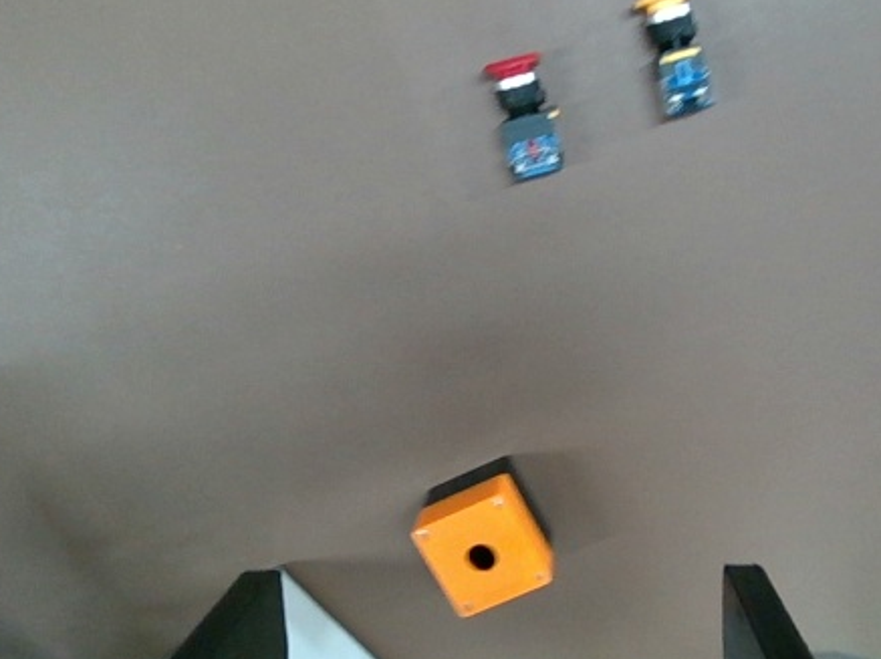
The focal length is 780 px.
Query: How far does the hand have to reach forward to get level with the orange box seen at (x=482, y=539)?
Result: 36.3 cm
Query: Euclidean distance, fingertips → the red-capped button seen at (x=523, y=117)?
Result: 39.1 cm
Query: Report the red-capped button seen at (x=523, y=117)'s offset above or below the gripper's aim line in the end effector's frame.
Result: 13.9 cm up
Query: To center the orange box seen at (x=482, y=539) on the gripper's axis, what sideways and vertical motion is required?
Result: 3.6 cm to the left and 14.8 cm down
